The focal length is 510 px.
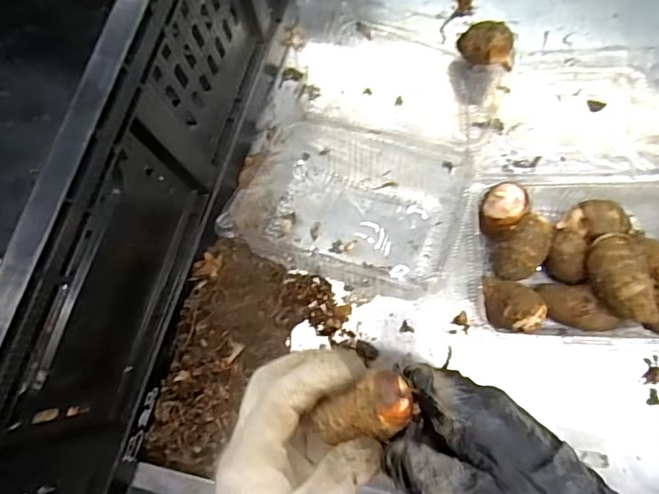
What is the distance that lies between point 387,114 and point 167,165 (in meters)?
0.219

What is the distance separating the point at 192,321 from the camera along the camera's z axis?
41.0cm

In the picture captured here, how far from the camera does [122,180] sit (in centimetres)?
29.2

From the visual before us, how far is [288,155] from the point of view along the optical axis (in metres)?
0.470

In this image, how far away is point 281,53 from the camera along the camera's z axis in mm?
482

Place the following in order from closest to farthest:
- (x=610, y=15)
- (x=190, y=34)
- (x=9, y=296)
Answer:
(x=9, y=296) → (x=190, y=34) → (x=610, y=15)

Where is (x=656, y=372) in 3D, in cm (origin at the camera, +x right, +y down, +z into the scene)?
(27.4, 10.5, 43.1)

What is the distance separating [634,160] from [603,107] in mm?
63

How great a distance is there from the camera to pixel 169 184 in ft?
1.181

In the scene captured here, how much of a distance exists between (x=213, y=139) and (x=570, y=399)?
1.194ft

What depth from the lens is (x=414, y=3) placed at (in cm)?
48.8

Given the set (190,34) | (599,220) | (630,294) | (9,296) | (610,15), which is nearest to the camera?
(9,296)

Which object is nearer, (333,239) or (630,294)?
(630,294)

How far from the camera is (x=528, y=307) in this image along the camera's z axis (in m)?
0.402

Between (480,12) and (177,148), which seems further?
(480,12)

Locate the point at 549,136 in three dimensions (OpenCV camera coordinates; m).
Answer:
(0.200, -0.101, 0.467)

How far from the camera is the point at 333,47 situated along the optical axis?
0.485 meters

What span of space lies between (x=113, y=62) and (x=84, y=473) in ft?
0.915

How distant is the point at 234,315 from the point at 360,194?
0.502 feet

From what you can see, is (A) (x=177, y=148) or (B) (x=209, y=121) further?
(B) (x=209, y=121)

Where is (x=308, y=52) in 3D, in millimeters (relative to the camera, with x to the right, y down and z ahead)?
(-20, -184, 484)

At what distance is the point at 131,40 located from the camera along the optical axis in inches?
9.67

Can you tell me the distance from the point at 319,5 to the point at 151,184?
269 millimetres
